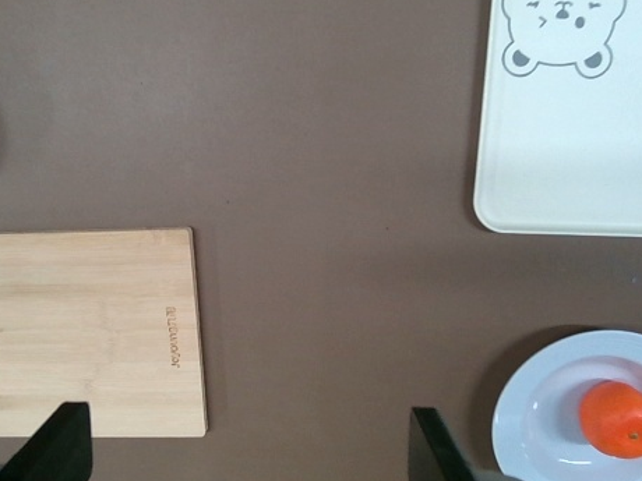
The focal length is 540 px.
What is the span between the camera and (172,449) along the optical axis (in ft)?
2.026

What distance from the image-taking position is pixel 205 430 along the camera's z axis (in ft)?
1.997

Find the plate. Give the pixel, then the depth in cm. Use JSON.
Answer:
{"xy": [560, 416], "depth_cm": 60.8}

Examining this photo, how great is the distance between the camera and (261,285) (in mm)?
577

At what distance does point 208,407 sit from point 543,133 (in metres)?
0.460

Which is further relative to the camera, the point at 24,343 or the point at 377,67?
the point at 24,343

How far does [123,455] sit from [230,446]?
0.418 feet

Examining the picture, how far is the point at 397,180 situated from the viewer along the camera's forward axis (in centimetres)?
55.7

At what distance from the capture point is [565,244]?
576 millimetres

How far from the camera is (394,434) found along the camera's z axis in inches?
24.39

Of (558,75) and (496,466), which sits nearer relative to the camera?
(558,75)

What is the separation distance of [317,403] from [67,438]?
0.498 metres

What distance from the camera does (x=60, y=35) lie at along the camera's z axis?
0.517 metres

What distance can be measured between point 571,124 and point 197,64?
374 millimetres

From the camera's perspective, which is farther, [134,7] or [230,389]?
[230,389]

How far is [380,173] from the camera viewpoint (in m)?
0.555

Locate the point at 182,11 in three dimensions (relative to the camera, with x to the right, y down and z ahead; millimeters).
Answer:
(-135, -223, 515)

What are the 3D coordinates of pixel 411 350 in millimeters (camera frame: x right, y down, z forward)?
(97, 120, 598)
